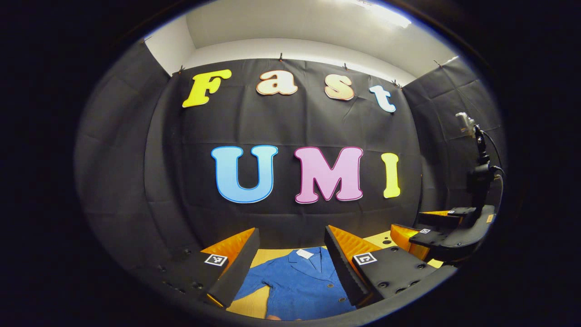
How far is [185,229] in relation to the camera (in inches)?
24.46

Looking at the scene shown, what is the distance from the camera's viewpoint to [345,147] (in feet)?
2.316

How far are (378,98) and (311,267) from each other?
112.6cm

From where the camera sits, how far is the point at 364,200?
709mm

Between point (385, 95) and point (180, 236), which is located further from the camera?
point (385, 95)

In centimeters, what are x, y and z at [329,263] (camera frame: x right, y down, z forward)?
(16.2, 44.5, 45.8)

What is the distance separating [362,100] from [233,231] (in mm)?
1139

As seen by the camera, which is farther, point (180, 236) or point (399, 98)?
point (399, 98)

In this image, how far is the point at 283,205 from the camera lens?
687 mm

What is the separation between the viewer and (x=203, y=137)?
2.141ft

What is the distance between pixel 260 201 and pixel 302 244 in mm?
366

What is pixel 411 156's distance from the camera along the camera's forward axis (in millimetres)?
732

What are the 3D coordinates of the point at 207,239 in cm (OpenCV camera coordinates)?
(-48.6, 47.4, 65.6)

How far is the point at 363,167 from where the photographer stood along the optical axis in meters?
0.709

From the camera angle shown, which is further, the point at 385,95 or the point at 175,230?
the point at 385,95

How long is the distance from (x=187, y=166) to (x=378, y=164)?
1065 mm

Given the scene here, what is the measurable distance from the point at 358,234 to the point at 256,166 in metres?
0.720

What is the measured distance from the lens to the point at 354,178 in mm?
705

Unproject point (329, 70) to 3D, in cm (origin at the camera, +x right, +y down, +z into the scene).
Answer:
(25.4, -71.8, 71.7)

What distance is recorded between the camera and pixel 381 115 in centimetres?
71.9

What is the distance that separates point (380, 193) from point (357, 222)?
0.234 m
